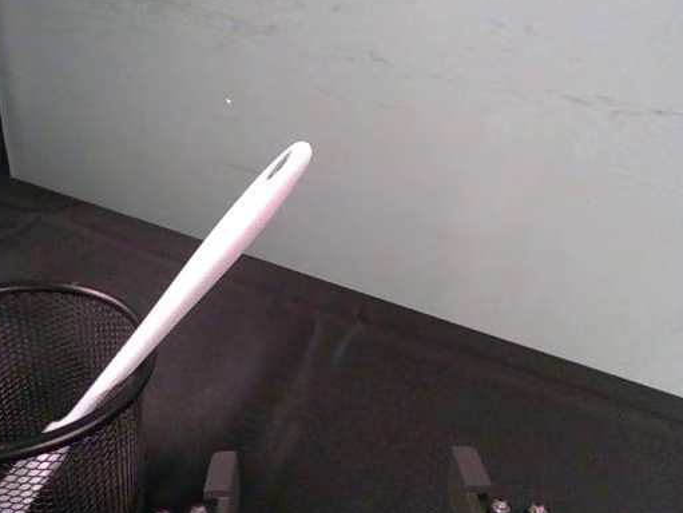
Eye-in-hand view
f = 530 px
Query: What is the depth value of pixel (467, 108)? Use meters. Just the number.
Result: 0.642
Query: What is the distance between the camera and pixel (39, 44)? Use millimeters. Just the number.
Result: 771
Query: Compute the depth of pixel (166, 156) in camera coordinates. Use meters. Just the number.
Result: 0.790
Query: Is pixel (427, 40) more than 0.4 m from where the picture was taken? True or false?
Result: True.
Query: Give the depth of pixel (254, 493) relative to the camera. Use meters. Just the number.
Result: 0.269
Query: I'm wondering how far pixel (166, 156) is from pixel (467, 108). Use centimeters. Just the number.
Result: 44.2
